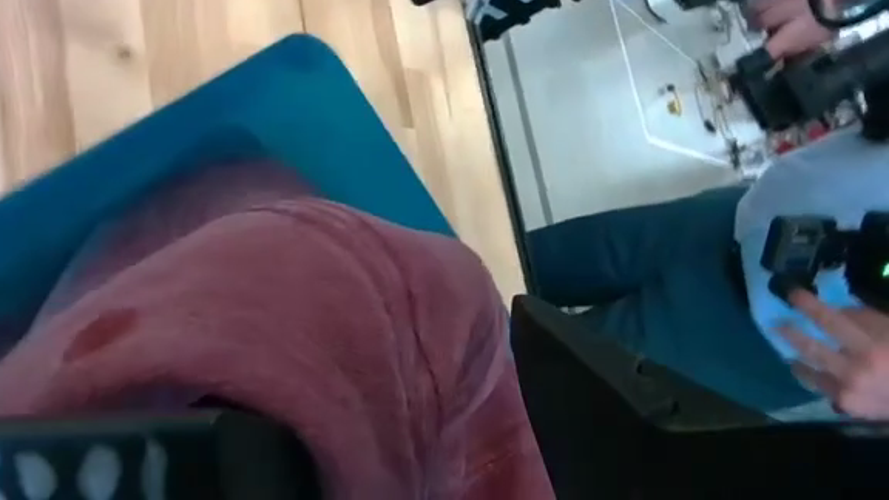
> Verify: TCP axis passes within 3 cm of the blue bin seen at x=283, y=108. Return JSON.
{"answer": false}
